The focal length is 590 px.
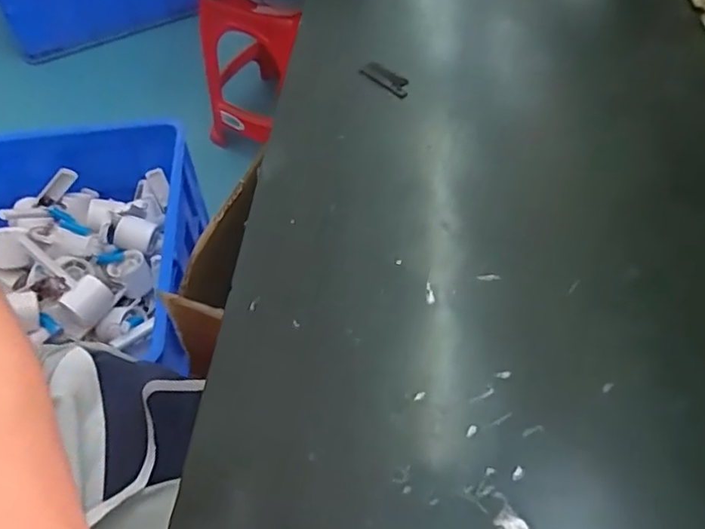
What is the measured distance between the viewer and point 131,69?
1.859 m

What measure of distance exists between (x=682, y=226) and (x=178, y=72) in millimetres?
1779

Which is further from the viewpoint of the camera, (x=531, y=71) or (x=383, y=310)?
(x=531, y=71)

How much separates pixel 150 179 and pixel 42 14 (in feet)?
3.493

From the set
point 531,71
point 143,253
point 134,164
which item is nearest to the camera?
point 531,71

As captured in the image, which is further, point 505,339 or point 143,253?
point 143,253

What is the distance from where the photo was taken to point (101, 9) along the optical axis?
176.0 cm

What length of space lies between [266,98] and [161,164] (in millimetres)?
732

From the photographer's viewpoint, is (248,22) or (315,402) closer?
(315,402)

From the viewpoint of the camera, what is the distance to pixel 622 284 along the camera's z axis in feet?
1.013

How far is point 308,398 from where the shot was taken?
0.279 meters

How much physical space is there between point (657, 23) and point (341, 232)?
300 mm

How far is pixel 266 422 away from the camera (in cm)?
27.3

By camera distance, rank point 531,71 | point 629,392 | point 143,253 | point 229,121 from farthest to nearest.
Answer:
point 229,121 → point 143,253 → point 531,71 → point 629,392

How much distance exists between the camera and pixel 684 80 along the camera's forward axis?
0.395 m

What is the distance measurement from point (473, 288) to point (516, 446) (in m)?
0.079

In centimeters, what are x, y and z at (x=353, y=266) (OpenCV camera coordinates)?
(0.0, 0.0, 32.0)

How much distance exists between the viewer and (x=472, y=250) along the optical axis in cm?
31.5

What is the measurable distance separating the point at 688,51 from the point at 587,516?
1.108 ft

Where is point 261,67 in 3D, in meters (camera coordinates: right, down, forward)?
(-0.264, -0.570, 1.644)

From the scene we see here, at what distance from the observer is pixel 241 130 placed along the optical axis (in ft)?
4.498

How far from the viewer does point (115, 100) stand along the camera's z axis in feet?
6.370

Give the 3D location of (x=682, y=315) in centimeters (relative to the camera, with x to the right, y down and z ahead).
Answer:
(16.1, 2.4, 29.7)
